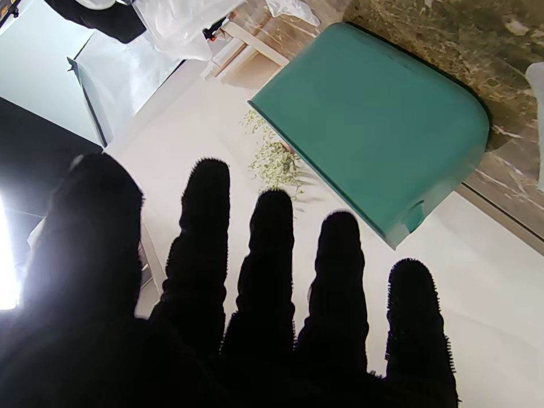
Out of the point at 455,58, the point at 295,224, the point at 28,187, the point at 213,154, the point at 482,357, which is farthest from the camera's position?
the point at 28,187

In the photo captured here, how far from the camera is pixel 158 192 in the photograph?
98.1 cm

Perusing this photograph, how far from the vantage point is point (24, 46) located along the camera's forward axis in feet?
7.568

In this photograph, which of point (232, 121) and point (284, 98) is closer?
point (284, 98)

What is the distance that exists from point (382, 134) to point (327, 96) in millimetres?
76

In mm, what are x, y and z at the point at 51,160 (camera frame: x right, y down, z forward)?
(-2147, -426, 2827)

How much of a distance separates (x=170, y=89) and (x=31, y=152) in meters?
2.370

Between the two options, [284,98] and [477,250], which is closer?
[284,98]

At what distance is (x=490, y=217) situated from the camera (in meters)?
0.551

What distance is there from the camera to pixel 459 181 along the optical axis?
379 millimetres

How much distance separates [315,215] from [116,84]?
89.58 inches

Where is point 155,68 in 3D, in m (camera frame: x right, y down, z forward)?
(-0.866, -1.010, 2.256)

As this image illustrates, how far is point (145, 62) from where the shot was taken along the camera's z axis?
228.7 centimetres

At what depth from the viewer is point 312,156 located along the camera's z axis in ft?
1.097

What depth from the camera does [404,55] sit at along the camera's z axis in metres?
0.332

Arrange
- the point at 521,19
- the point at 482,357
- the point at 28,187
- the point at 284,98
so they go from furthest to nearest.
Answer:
the point at 28,187 → the point at 482,357 → the point at 284,98 → the point at 521,19

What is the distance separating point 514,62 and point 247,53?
906mm

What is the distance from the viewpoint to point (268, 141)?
0.820 metres

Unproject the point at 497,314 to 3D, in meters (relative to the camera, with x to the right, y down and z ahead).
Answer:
(0.337, 0.168, 0.506)

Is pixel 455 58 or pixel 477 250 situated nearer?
pixel 455 58

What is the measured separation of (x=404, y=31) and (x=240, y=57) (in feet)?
2.695

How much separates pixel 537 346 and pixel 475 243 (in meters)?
0.161

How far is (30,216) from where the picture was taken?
243.1 cm
